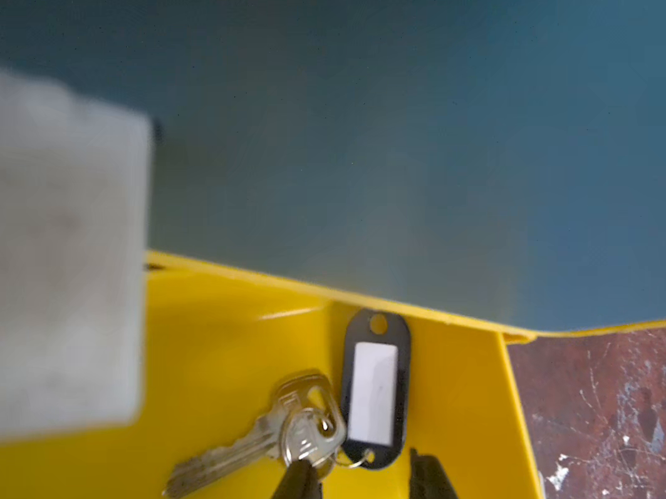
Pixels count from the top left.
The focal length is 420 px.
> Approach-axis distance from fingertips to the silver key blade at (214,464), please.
2.0 cm
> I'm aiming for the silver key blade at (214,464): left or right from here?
left
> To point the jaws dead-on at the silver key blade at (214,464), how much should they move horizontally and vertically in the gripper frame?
left: 4.4 cm and down: 2.2 cm
